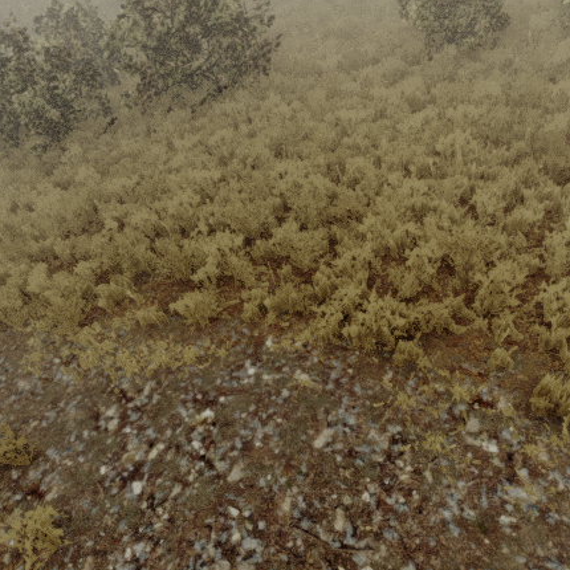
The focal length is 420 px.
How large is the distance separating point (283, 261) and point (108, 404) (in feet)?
10.6

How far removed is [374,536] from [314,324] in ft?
8.23

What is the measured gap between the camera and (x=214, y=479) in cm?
443

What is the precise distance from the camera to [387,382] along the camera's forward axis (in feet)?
15.9

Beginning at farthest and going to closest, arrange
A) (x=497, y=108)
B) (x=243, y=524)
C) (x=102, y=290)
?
(x=497, y=108)
(x=102, y=290)
(x=243, y=524)

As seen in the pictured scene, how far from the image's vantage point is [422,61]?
410 inches

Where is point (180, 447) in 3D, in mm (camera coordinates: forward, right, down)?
(4752, -1188, 1846)

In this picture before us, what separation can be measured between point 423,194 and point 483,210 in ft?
3.94

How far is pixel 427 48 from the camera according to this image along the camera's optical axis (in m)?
10.4

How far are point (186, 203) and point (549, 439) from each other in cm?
626

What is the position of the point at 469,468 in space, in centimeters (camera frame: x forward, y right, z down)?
(410, 178, 177)

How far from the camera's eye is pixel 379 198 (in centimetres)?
684

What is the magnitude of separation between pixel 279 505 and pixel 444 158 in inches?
254

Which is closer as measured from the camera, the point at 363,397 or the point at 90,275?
the point at 363,397

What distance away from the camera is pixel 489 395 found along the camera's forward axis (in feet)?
15.1

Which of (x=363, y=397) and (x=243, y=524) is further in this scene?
(x=363, y=397)

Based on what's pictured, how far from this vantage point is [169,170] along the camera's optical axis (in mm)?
9127

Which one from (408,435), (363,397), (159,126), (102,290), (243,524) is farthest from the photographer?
(159,126)

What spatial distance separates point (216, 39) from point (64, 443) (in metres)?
9.76

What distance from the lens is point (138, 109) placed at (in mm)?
11321

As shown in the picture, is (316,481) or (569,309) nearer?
(316,481)

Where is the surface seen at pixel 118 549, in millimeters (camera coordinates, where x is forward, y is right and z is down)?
(4096, -1647, 2612)

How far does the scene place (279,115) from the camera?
9613 mm
